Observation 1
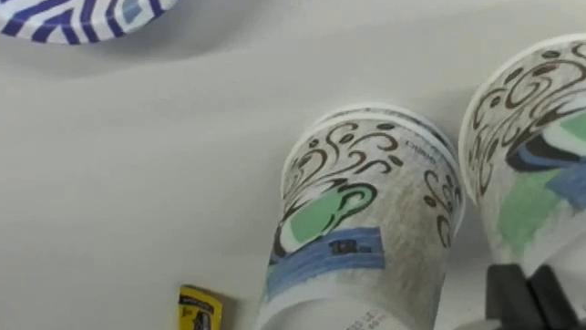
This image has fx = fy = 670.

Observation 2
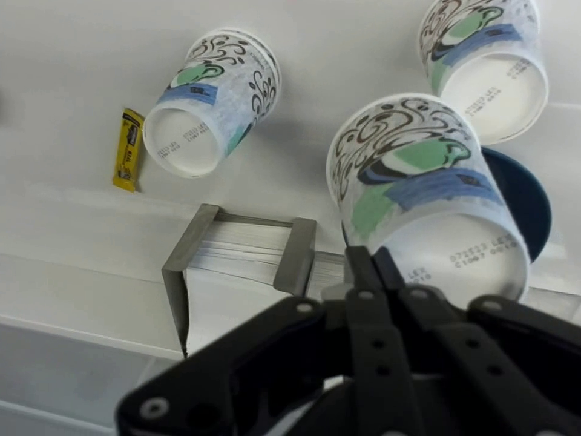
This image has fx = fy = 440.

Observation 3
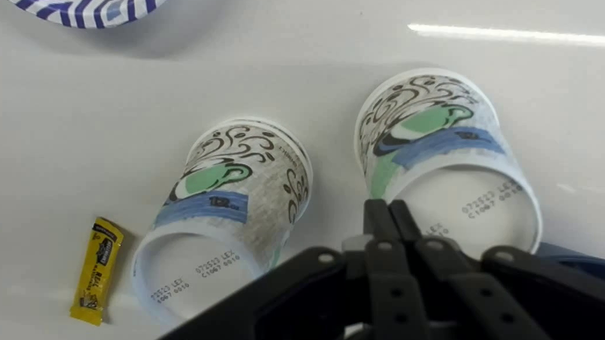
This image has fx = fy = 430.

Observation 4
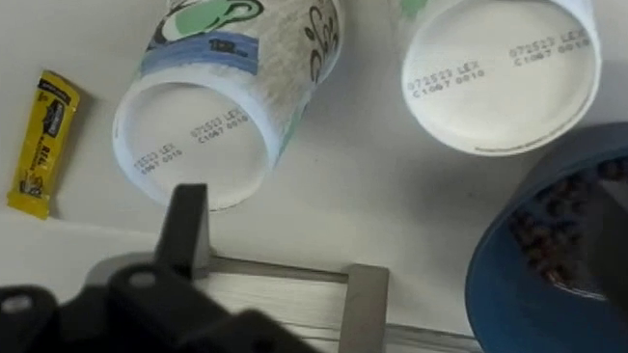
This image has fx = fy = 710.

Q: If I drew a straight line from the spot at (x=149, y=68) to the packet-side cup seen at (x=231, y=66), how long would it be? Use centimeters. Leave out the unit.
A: 3.0
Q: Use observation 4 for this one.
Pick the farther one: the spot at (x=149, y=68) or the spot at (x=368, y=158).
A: spot at (x=368, y=158)
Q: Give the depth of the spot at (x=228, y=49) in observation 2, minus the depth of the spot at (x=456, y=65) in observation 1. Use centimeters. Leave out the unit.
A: 6.3
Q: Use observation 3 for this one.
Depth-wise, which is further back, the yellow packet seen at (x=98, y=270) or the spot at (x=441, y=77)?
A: yellow packet seen at (x=98, y=270)
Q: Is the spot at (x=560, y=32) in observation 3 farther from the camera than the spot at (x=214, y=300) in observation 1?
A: No
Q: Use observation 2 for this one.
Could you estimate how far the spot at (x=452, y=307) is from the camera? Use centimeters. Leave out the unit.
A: 12.4
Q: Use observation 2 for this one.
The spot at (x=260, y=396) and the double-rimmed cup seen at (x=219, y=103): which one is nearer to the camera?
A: spot at (x=260, y=396)
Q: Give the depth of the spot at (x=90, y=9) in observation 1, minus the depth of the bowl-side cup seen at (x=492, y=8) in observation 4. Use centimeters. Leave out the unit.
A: 6.5
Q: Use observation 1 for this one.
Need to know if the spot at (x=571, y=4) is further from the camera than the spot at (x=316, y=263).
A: Yes
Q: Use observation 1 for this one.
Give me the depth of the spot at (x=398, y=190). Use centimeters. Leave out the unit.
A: 26.0
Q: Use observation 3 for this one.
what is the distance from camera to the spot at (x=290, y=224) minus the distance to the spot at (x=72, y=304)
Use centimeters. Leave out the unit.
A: -12.5
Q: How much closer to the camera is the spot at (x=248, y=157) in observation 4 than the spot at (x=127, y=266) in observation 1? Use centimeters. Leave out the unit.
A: 13.5
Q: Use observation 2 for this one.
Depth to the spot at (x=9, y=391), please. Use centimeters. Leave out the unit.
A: 59.3
